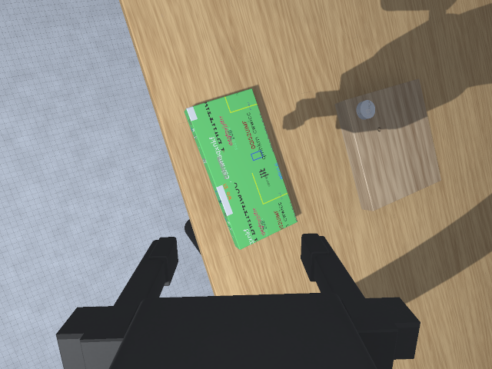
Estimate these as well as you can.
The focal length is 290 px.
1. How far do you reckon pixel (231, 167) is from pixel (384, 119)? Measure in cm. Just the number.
24
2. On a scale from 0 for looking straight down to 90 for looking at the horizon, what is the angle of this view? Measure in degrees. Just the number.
19
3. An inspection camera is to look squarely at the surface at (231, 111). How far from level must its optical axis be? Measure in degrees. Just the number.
90
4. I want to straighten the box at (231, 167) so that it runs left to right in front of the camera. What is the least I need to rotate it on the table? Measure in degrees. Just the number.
69
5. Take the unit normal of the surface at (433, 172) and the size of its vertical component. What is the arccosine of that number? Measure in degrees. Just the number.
0
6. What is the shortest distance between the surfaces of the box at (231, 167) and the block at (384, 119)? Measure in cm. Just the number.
12
